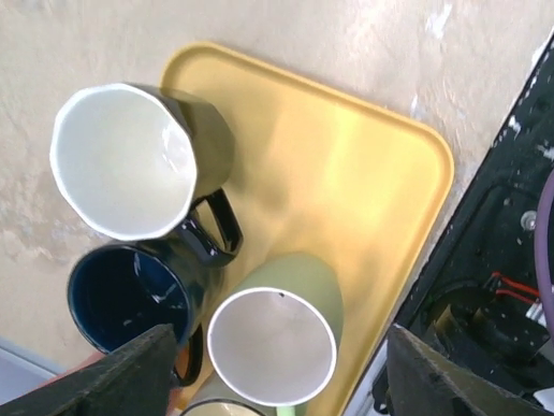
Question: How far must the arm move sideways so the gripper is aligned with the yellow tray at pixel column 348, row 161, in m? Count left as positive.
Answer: -0.040

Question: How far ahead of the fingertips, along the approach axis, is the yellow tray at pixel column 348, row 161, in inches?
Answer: 7.8

